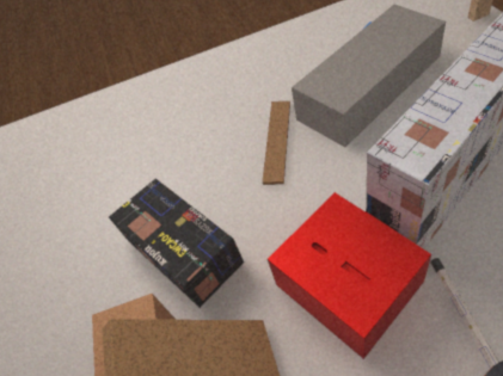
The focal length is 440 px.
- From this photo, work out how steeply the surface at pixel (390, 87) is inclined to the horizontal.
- 90 degrees.
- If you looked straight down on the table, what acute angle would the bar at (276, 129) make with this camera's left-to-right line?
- 84 degrees.
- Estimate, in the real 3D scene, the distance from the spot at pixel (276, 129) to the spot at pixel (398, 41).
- 20.1 centimetres.
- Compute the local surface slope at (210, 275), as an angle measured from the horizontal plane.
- 90 degrees.
